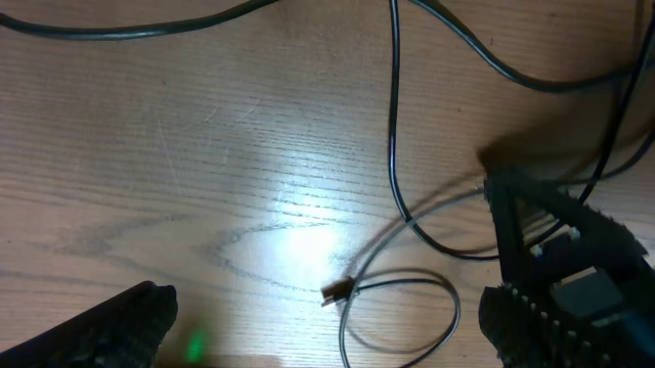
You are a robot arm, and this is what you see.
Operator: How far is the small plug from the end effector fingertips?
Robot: 21.3 cm
